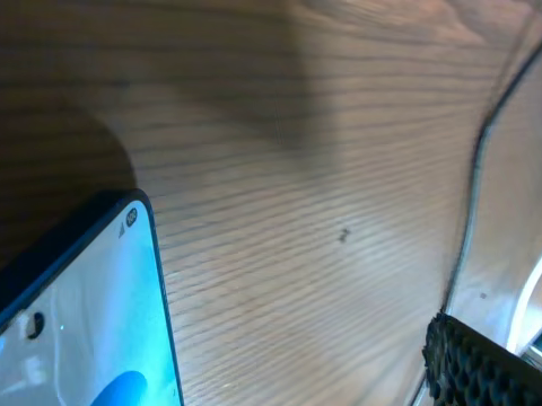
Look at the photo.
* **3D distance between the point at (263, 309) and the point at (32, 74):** 9.8 centimeters
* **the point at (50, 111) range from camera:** 6.9 centimeters
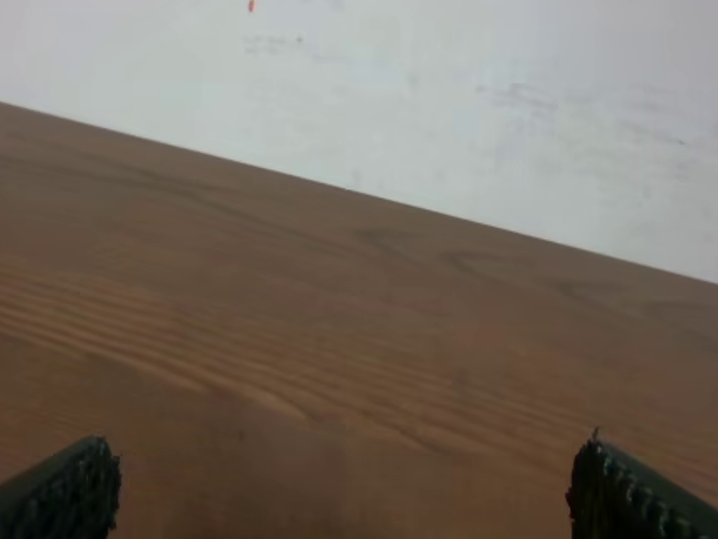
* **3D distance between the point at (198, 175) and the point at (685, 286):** 54.3 centimeters
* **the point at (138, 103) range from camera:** 61.0 centimeters
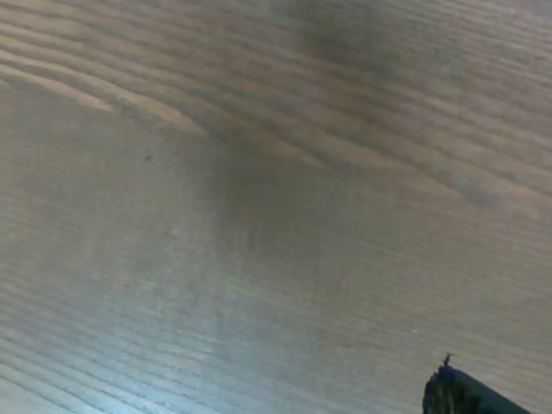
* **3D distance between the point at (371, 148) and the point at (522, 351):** 14.5 centimeters
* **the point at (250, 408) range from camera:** 31.0 centimeters
